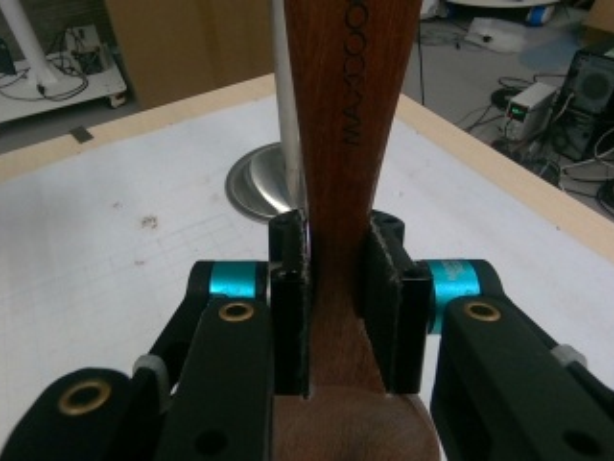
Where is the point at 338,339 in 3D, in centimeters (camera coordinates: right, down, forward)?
(0.7, 2.6, 10.0)

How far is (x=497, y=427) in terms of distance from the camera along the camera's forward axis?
0.168 feet

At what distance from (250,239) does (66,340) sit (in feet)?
0.583

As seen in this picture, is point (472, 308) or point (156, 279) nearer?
point (472, 308)

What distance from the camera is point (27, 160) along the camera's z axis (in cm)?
53.7

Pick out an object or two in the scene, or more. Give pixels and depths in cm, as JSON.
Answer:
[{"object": "stamped handle", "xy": [348, 116], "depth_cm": 7.3}]

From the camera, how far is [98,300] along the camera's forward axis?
35.5 centimetres

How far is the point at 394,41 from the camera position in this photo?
6.6 centimetres

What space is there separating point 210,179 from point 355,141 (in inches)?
16.41

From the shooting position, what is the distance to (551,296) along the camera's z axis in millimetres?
346

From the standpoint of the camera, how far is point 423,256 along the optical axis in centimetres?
38.0

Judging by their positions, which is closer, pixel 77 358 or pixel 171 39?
pixel 77 358

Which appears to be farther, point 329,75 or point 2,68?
point 2,68

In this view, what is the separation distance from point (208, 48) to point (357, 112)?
1972 millimetres

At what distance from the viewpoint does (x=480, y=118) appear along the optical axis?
178.1 cm

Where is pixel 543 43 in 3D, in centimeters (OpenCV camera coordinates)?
(128.1, -101.4, 229.6)

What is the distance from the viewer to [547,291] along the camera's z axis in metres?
0.350

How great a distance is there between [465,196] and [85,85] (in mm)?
2002
